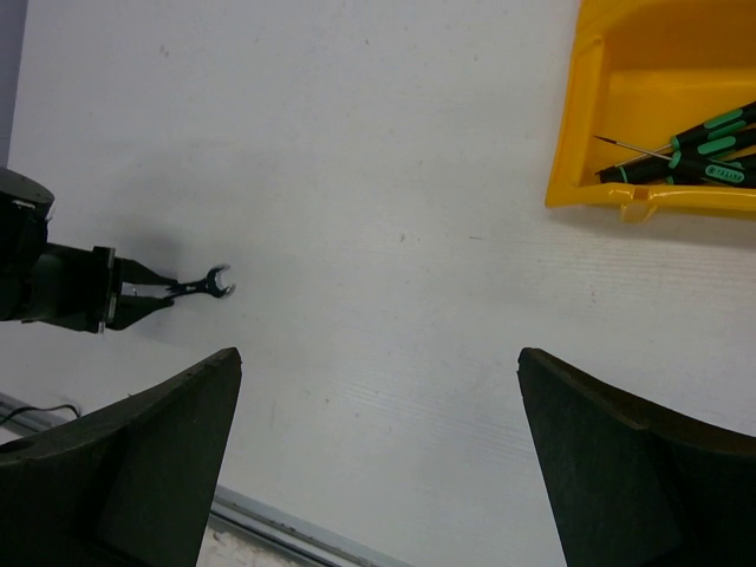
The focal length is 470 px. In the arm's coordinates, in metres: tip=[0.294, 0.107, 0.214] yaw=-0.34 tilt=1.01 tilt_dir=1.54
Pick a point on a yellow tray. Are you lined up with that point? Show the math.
Yellow tray: at (659, 65)
Spot straight below the gripper: (510, 342)
Error right in the image: about 0.109 m
Error up in the image: about 0.186 m
Image right, in the arm's axes = (cos(yaw), sin(yaw)) = (cos(-0.34), sin(-0.34)) = (0.943, -0.333)
Image up, in the arm's axes = (-sin(yaw), cos(yaw)) = (0.333, 0.943)
Move = error right * image right + error up * image up = 0.109 * (0.943, -0.333) + 0.186 * (0.333, 0.943) = (0.165, 0.139) m
Target = tip + move = (0.294, 0.107) + (0.165, 0.139) = (0.459, 0.246) m
Length of the move = sqrt(0.165^2 + 0.139^2) = 0.216 m
Lined up (within 0.02 m)? 0.216 >= 0.02, so no
